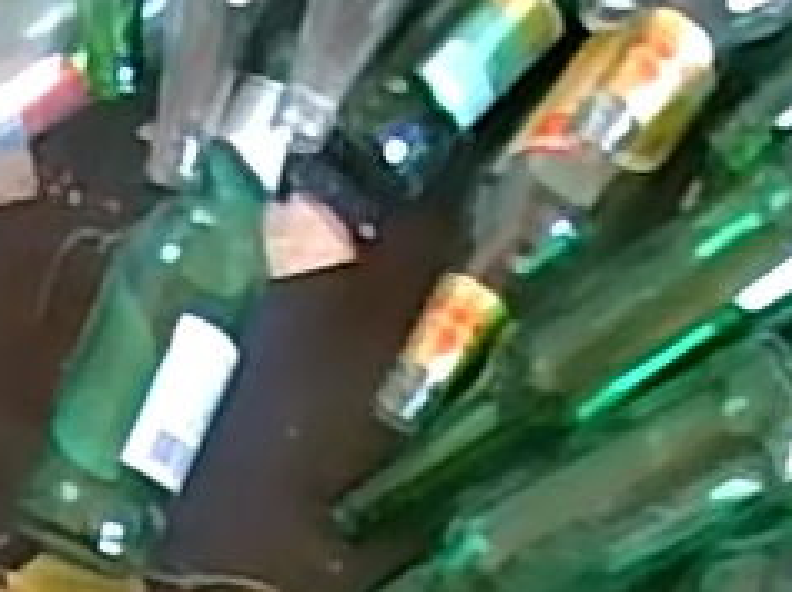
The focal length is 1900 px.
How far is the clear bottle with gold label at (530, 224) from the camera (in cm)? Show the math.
Edge pixels: (687, 18), (381, 419)
Actual size: about 22.9 cm
Size in pixels = sqrt((687 - 381)^2 + (419 - 18)^2) = 504 px
Depth = focal length * actual size / size in pixels = 1900 * 22.9 / 504 = 86.3 cm
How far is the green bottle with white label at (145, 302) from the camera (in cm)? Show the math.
Edge pixels: (271, 76), (67, 556)
Actual size: about 23.9 cm
Size in pixels = sqrt((271 - 67)^2 + (556 - 76)^2) = 522 px
Depth = focal length * actual size / size in pixels = 1900 * 23.9 / 522 = 87.0 cm
